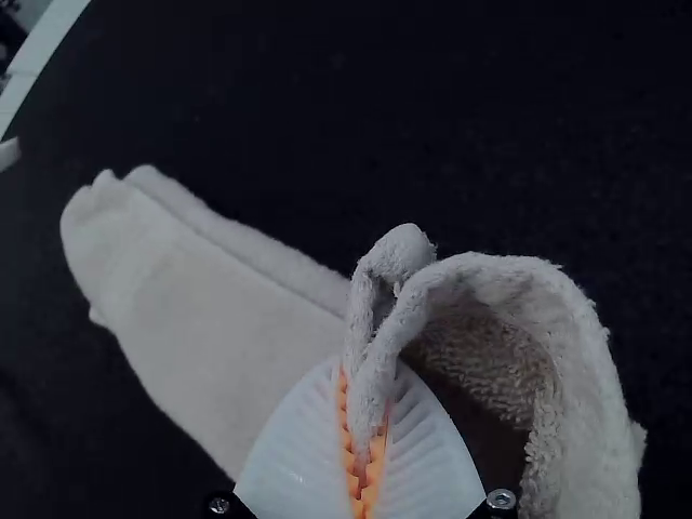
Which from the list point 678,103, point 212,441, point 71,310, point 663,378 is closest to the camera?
point 663,378

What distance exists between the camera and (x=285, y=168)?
0.984 ft

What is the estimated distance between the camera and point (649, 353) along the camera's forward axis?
0.629ft

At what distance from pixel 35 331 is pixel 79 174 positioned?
12.1 cm

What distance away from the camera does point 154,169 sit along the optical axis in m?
0.34

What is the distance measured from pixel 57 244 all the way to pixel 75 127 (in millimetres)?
112

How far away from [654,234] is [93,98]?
421 millimetres

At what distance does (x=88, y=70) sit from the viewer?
0.46 metres

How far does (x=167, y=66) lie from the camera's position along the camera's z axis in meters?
0.39

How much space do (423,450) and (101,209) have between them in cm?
30.0

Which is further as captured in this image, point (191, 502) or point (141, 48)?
point (141, 48)

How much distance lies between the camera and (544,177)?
0.23 metres

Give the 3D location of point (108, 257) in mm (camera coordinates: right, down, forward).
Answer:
(-142, -7, 321)

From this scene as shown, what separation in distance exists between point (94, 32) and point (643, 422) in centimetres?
54.9

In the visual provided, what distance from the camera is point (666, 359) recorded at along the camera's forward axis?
0.19m

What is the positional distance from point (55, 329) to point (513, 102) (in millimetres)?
311

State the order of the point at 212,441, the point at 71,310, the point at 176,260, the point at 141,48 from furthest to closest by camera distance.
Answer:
the point at 141,48, the point at 71,310, the point at 176,260, the point at 212,441

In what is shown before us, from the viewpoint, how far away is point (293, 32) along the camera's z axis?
33.9 cm

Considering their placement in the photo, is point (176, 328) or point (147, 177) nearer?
point (176, 328)

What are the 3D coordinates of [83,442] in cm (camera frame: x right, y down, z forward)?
(-16.0, 10.2, 30.7)

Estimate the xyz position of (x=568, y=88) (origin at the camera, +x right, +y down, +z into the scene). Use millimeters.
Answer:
(97, -82, 243)

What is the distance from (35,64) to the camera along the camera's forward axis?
1.863ft

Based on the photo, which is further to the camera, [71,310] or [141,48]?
[141,48]
